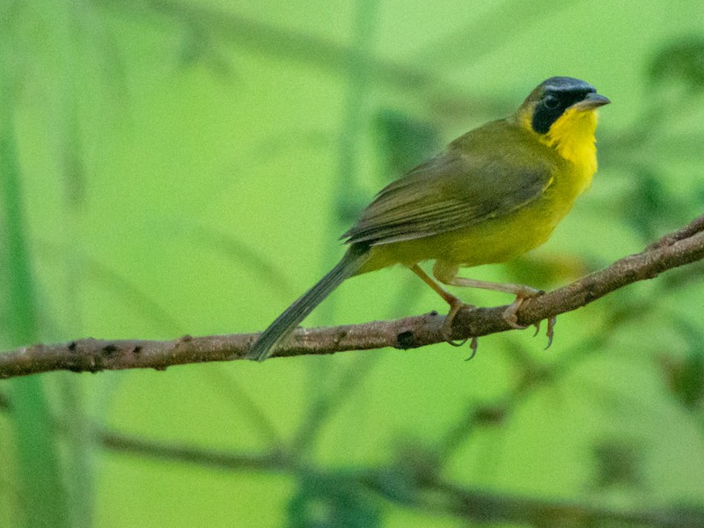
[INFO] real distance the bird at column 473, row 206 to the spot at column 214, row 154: 212 millimeters.
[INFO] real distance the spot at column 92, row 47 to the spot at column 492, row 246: 206 millimeters.
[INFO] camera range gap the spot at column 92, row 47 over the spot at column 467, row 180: 127 millimeters.
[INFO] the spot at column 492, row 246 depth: 456 millimeters.
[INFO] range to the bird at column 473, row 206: 456 millimeters.
